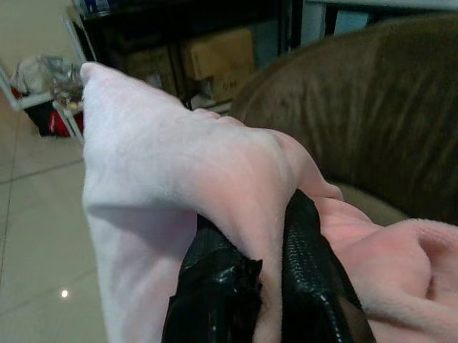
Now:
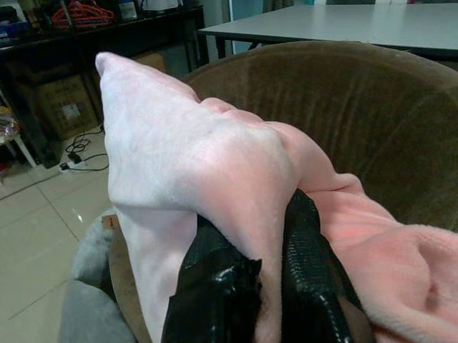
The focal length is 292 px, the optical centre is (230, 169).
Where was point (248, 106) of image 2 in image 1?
[368, 96]
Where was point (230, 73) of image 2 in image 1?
[350, 52]
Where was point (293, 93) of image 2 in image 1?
[444, 85]
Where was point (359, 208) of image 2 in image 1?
moved
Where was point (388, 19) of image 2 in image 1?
out of view
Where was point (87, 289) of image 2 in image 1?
hidden
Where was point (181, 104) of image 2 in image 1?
moved
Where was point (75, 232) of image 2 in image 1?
hidden
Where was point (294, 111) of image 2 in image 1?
[440, 111]
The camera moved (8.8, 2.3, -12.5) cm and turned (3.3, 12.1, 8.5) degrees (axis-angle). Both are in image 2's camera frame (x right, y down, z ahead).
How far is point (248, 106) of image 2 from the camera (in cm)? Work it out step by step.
Match in image 1: (368, 96)
Lens distortion: small
With the camera's turn undone = (368, 96) rotated by (-3.3, -12.1, -8.5) degrees = (288, 104)
Disparity in x = 288 − 248 = 40 px
Pixels from centre = 288 − 230 = 58 px
Depth = (focal length × move right − pixels from centre × move ahead) ÷ disparity = (292 × 8.8 − 58 × (-12.5)) ÷ 40 = (2569.6 − (-725)) ÷ 40 = 3294.6 ÷ 40 = 82.4 cm
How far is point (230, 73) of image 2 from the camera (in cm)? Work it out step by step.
Match in image 1: (350, 52)
Lens distortion: small
With the camera's turn undone = (350, 52) rotated by (-3.3, -12.1, -8.5) degrees = (266, 66)
Disparity in x = 266 − 230 = 36 px
Pixels from centre = 266 − 230 = 36 px
Depth = (focal length × move right − pixels from centre × move ahead) ÷ disparity = (292 × 8.8 − 36 × (-12.5)) ÷ 36 = (2569.6 − (-450)) ÷ 36 = 3019.6 ÷ 36 = 83.9 cm
